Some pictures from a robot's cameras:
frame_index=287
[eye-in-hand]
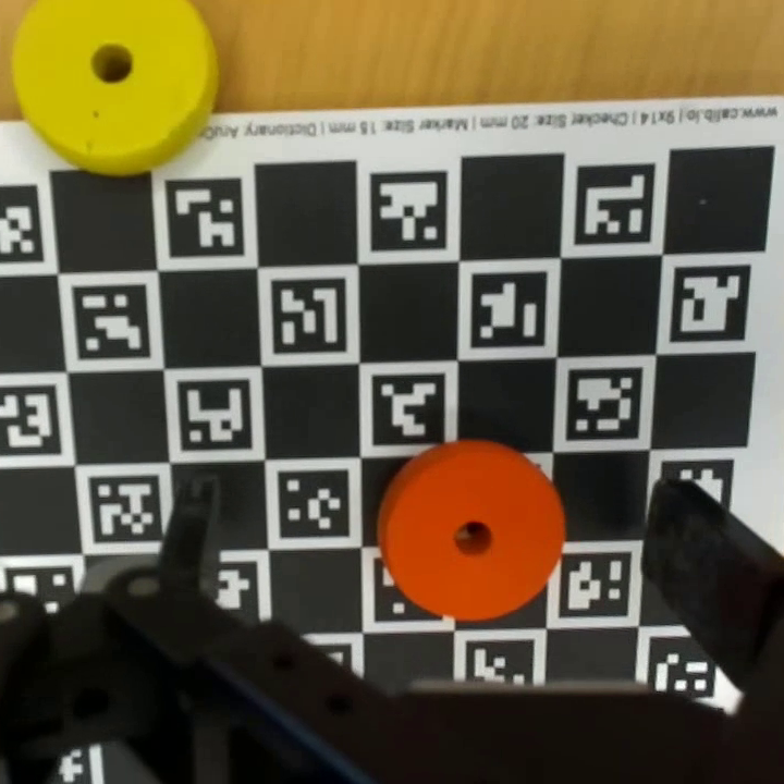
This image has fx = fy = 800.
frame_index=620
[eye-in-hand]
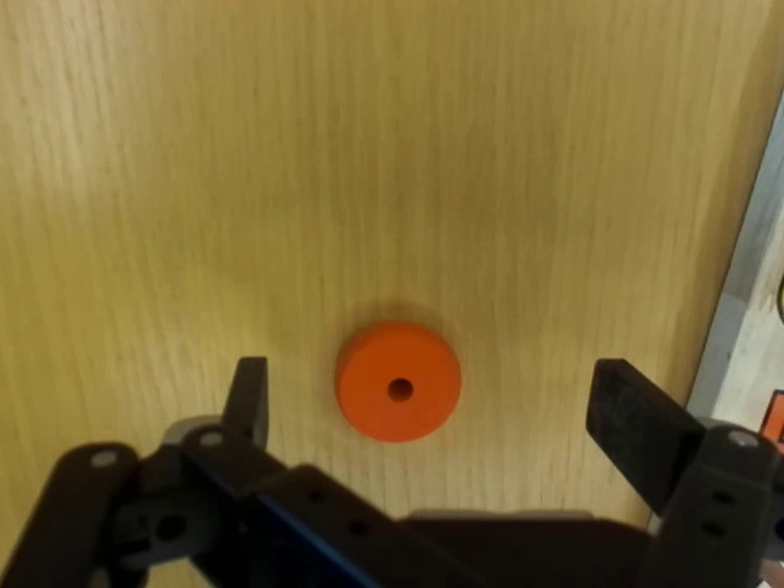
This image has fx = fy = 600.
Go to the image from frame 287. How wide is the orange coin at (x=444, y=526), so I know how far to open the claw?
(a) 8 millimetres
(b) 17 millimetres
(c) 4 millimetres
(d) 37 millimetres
d

